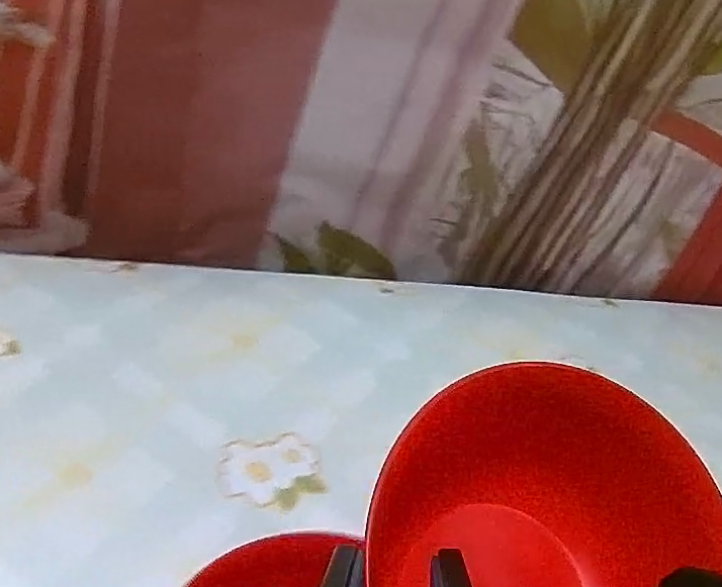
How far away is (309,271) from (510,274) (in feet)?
0.466

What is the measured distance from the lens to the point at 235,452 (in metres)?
0.319

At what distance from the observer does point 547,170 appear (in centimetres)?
46.4

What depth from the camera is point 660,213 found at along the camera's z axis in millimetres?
491

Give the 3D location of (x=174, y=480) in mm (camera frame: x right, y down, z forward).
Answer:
(-78, 76, 299)

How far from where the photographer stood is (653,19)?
38.9 centimetres

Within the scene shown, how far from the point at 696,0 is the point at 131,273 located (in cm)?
34.7

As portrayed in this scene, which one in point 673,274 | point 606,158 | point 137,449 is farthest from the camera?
point 673,274

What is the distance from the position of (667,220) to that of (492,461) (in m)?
0.347

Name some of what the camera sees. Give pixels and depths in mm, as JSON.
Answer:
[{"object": "red bowl", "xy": [552, 492], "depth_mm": 218}]

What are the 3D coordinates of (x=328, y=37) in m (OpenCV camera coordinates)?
(-0.018, -0.136, 0.386)

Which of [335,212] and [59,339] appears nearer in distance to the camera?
[59,339]

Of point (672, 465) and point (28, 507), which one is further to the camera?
point (28, 507)

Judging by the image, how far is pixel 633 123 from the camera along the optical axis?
442mm

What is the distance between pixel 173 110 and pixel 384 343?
0.174 m

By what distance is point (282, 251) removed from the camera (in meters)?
0.490

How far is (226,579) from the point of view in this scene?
0.732 ft

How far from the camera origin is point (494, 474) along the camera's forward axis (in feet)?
0.711
